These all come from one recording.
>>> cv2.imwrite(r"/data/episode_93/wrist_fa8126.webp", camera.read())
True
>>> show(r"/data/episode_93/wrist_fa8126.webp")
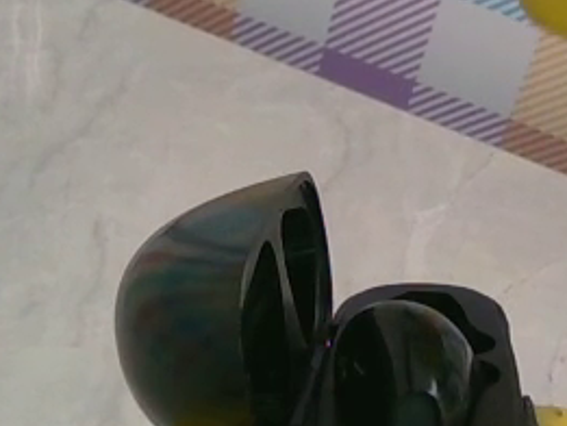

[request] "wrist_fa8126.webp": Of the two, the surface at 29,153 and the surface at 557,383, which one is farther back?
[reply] surface at 29,153
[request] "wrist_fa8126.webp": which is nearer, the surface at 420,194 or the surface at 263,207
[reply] surface at 263,207
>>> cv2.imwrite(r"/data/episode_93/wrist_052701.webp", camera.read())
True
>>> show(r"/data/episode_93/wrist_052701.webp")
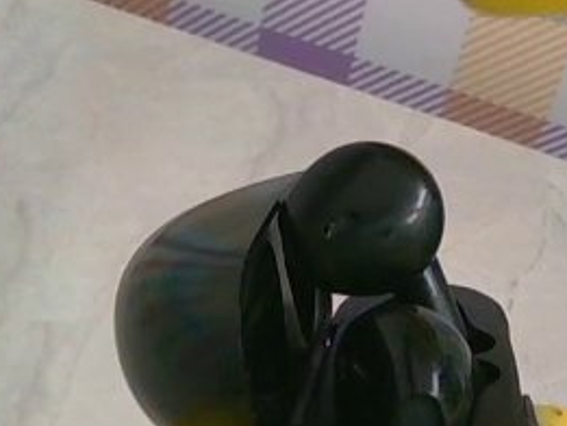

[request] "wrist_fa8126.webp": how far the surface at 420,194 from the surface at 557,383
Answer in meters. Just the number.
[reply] 0.170
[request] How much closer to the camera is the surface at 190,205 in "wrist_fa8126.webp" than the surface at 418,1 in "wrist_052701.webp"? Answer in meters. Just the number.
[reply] 0.146
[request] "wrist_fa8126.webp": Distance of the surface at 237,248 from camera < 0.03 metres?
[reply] no
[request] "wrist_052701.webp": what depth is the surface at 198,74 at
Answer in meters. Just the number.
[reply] 0.655
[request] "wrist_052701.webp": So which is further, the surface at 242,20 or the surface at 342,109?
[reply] surface at 242,20
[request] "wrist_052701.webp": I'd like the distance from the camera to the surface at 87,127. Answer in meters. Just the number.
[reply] 0.583
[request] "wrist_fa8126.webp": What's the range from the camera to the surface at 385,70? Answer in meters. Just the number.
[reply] 0.749
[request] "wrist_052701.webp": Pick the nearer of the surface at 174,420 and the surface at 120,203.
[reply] surface at 174,420
